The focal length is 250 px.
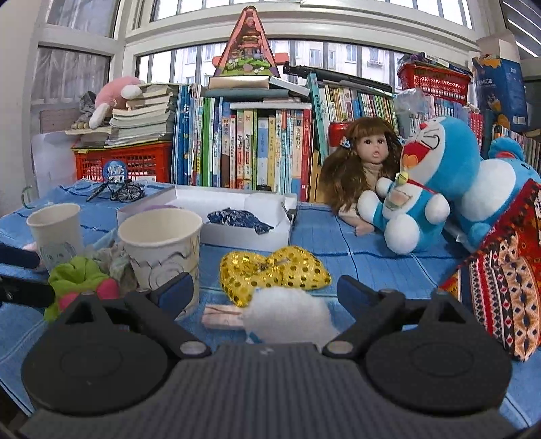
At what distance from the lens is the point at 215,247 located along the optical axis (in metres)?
0.35

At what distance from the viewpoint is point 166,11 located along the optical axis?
74.2 cm

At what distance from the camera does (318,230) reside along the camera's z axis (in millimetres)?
433

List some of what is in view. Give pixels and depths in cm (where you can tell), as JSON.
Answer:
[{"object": "gold bow", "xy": [274, 270], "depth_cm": 24.6}, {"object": "white puff", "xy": [287, 314]}]

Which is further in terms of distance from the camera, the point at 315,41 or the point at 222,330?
the point at 315,41

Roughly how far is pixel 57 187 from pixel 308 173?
745mm

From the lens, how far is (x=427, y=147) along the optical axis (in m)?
0.31

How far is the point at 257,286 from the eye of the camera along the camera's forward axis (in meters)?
0.22

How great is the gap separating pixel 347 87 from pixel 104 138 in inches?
27.37

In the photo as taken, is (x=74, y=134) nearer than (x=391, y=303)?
No

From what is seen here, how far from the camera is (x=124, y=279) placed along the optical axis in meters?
0.21

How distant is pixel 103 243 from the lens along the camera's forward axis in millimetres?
263

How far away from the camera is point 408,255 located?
34.4 centimetres

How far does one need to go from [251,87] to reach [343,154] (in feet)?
0.94

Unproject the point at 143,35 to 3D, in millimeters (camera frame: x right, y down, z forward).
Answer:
(-474, -688, 690)

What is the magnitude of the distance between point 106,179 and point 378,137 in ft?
2.41

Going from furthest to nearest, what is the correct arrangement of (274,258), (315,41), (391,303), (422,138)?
1. (315,41)
2. (422,138)
3. (274,258)
4. (391,303)

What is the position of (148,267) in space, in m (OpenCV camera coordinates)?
(-0.094, 0.041, 0.181)
